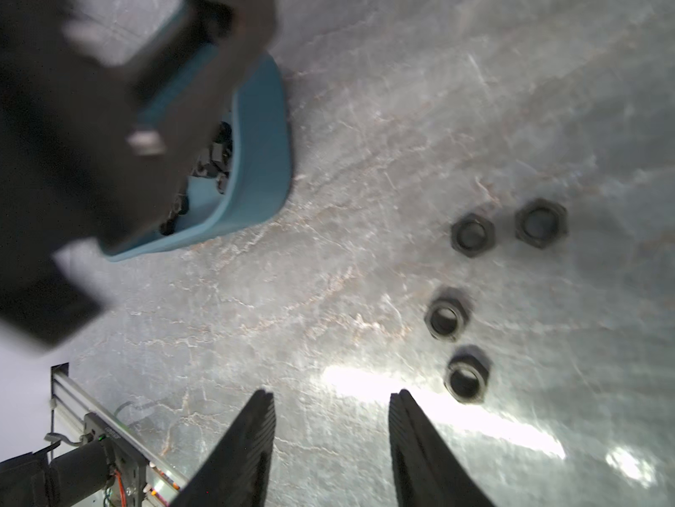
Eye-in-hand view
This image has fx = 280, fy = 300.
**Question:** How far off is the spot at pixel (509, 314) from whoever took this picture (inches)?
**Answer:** Around 6.0 in.

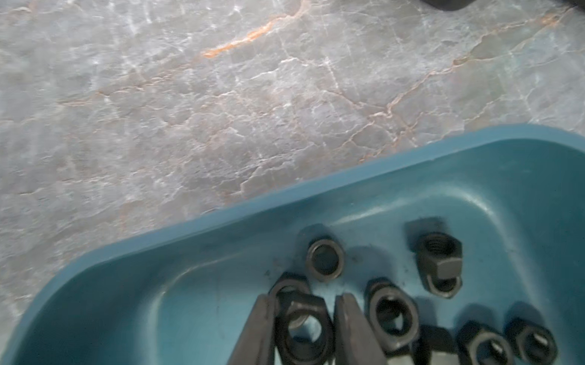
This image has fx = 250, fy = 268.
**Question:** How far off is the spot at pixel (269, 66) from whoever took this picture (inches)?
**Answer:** Around 6.9 in.

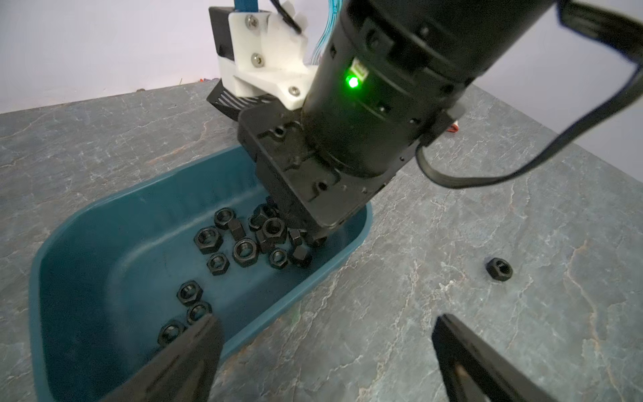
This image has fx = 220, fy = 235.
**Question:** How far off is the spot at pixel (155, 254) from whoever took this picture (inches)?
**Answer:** Around 9.1 in.

